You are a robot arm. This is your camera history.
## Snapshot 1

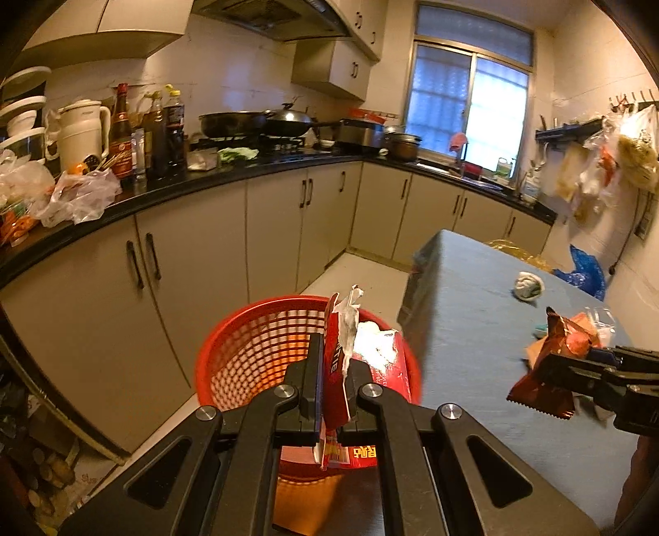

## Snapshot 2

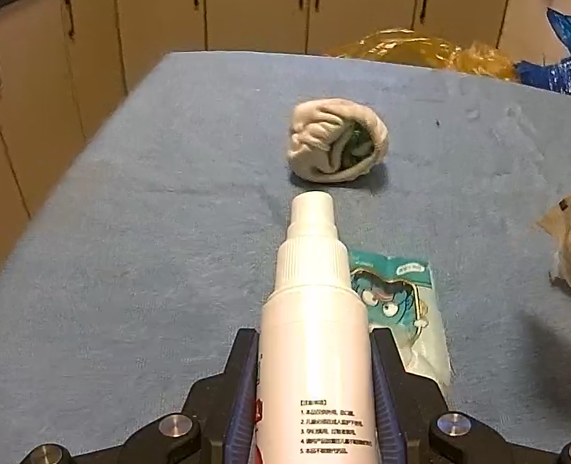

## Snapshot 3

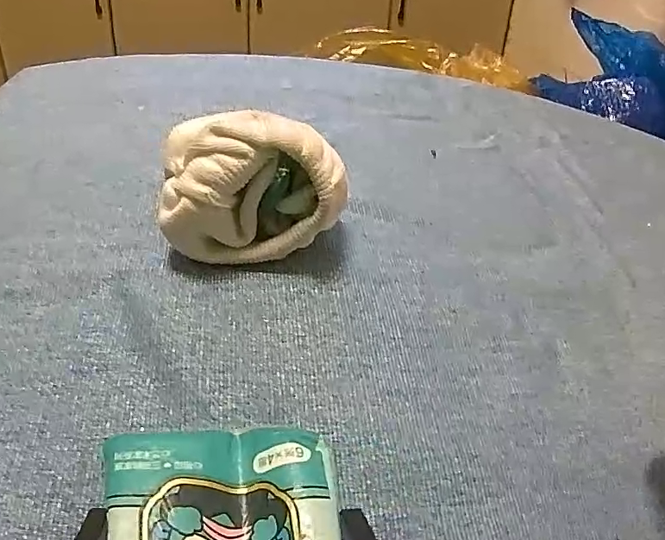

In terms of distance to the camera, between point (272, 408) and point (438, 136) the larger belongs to point (438, 136).
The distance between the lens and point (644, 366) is 186mm.
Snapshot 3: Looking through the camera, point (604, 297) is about 215mm away.
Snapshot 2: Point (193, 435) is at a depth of 75mm.
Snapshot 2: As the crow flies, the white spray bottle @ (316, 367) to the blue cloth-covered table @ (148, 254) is 157mm.
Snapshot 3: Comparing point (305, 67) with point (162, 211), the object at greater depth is point (305, 67).
